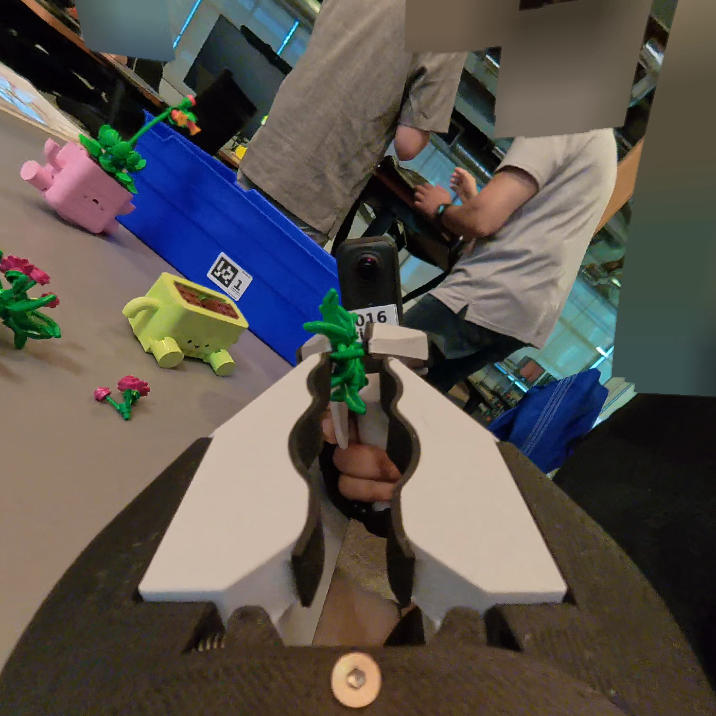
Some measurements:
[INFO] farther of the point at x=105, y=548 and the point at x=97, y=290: the point at x=97, y=290
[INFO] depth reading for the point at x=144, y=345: 10.6 inches
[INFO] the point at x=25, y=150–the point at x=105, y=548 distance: 19.8 inches
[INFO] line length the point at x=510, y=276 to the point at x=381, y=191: 31.8 inches
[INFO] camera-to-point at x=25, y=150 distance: 16.6 inches
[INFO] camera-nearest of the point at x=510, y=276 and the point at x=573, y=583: the point at x=573, y=583
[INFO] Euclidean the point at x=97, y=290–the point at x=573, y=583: 12.8 inches
